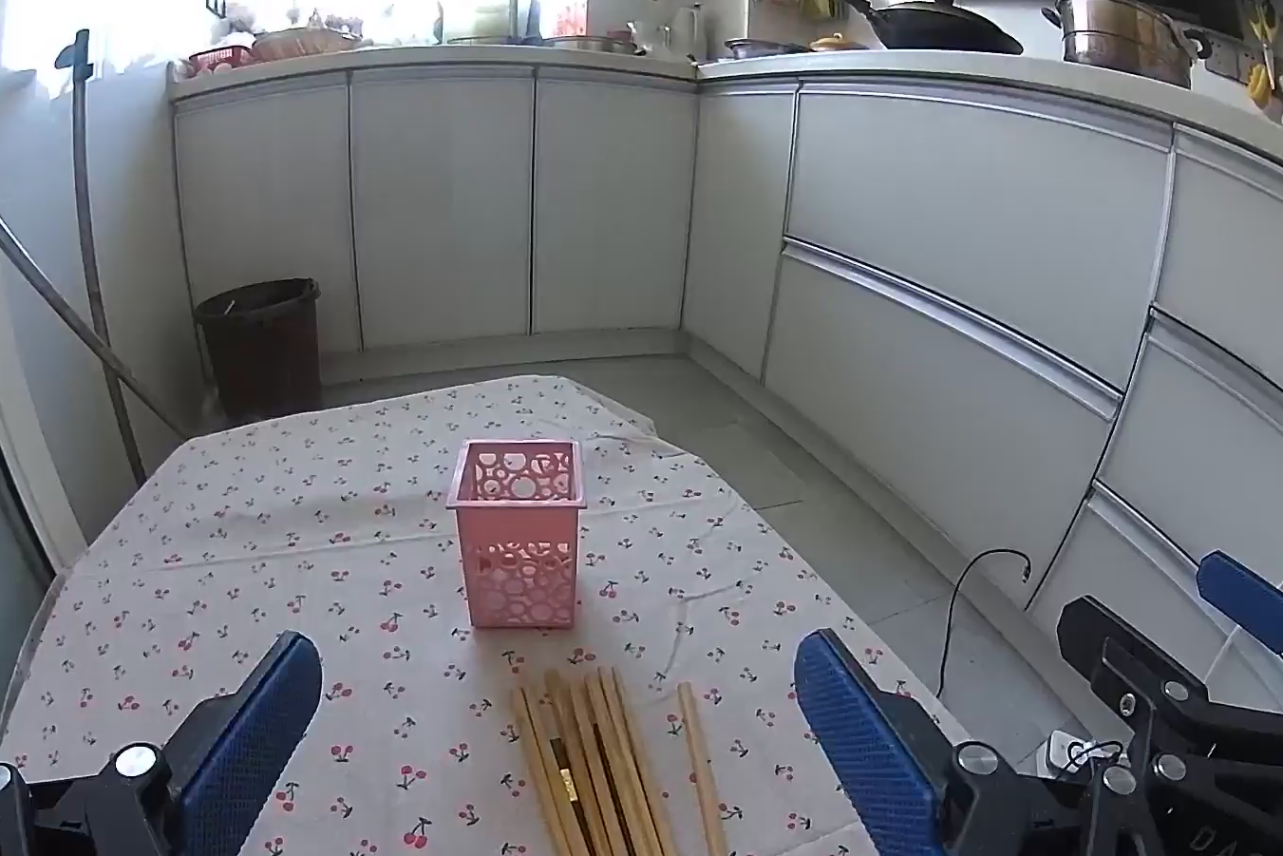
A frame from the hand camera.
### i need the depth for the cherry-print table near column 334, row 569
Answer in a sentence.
The camera sees the cherry-print table at a depth of 0.417 meters.

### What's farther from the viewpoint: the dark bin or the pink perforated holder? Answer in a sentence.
Of the dark bin and the pink perforated holder, the camera is farther from the dark bin.

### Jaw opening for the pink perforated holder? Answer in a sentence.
A grasp on the pink perforated holder requires a jaw opening of about 0.069 meters.

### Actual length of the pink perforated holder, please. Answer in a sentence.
The length of the pink perforated holder is about 0.123 meters.

